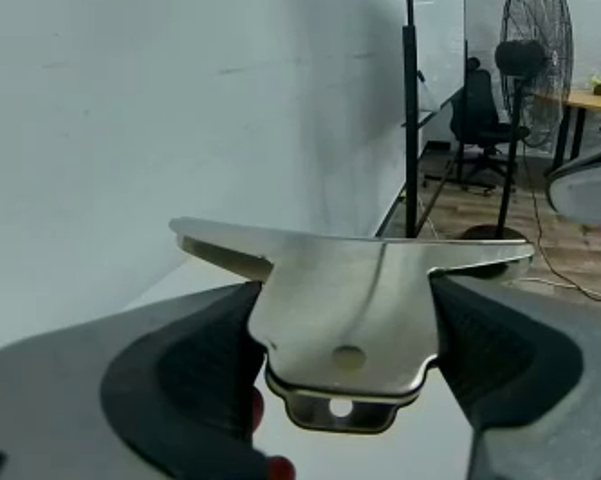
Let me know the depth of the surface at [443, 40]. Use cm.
Somewhere near 85.2 centimetres.
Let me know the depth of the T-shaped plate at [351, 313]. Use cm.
Somewhere near 9.6 centimetres.
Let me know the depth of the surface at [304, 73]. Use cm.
Somewhere near 72.0 centimetres.
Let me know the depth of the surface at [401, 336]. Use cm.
Somewhere near 8.5 centimetres.
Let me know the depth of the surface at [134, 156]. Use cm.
Somewhere near 42.5 centimetres.
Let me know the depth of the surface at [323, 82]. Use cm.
Somewhere near 82.0 centimetres.
